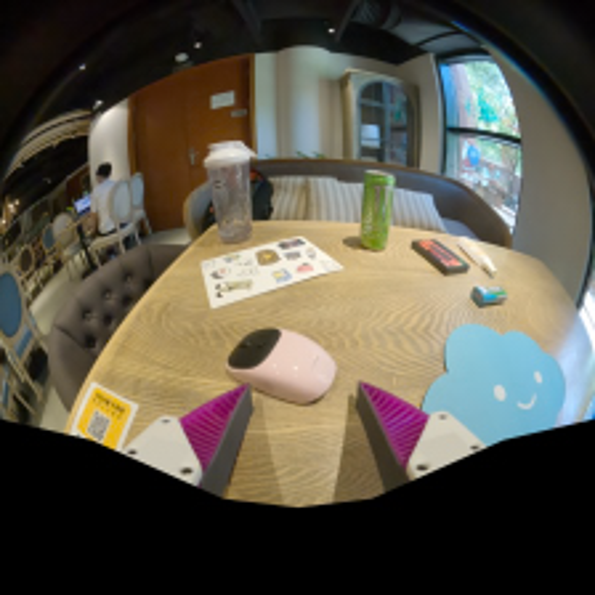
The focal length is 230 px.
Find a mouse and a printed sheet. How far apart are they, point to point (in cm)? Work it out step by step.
Mouse: at (282, 362), depth ≈ 19.5 cm
Printed sheet: at (269, 264), depth ≈ 39.6 cm
Offset across the image ≈ 11.8 cm
Depth offset = 39.6 - 19.5 = 20.1 cm
Distance = √(offset across the image² + depth offset²) = √(11.8² + 20.1²) = 23.3 cm
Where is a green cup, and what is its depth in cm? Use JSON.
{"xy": [375, 208], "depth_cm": 38.2}
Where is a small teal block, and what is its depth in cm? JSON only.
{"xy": [490, 296], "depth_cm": 27.7}
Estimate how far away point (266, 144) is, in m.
2.34
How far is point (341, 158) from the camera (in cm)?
239.8
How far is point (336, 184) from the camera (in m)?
1.19
